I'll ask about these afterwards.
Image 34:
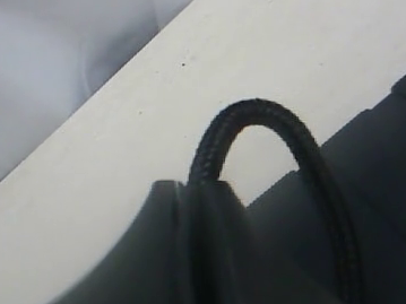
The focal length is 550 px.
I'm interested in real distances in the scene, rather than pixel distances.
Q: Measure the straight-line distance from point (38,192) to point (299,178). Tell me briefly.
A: I get 8.6 in.
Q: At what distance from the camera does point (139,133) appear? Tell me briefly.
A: Maybe 14.1 in.
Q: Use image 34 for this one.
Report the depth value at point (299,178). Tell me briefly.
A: The depth is 8.6 in.
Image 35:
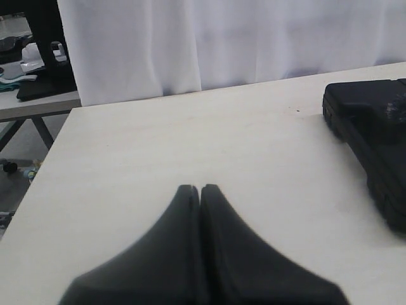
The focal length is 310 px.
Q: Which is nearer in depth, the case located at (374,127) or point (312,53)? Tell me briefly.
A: I'd say the case located at (374,127).
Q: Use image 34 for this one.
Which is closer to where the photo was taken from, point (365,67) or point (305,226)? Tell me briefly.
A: Point (305,226), it seems.
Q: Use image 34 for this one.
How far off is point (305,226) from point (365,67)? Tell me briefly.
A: 5.1 in
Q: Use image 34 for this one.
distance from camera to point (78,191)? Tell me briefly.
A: 14.2 in, roughly.
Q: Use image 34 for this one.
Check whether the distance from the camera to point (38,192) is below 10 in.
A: no
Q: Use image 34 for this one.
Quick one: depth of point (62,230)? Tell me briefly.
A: I'd say 13.8 in.
